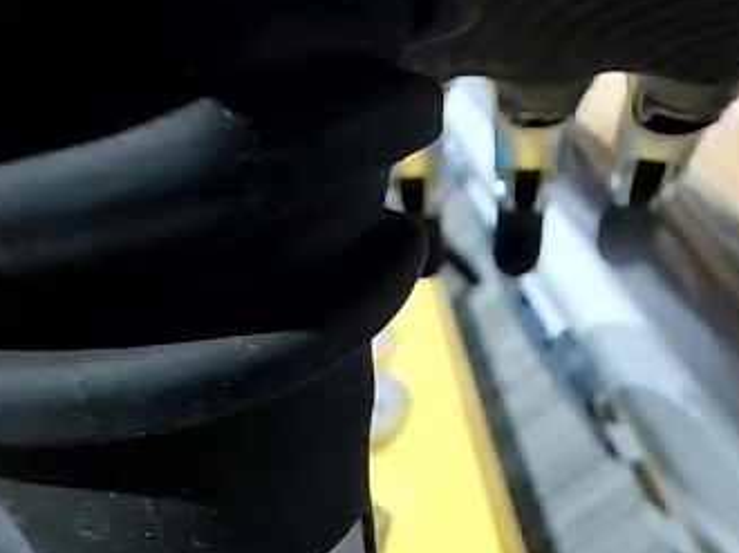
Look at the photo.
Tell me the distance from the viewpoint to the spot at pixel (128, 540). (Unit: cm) 6.6 centimetres from the camera.
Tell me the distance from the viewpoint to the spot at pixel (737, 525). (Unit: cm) 9.5 centimetres from the camera.
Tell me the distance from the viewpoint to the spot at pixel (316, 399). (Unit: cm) 6.6 centimetres from the camera.
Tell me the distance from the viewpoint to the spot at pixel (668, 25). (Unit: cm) 7.5 centimetres from the camera.
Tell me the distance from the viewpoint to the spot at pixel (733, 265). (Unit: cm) 11.6 centimetres from the camera.
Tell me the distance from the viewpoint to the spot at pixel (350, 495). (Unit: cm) 7.6 centimetres from the camera.
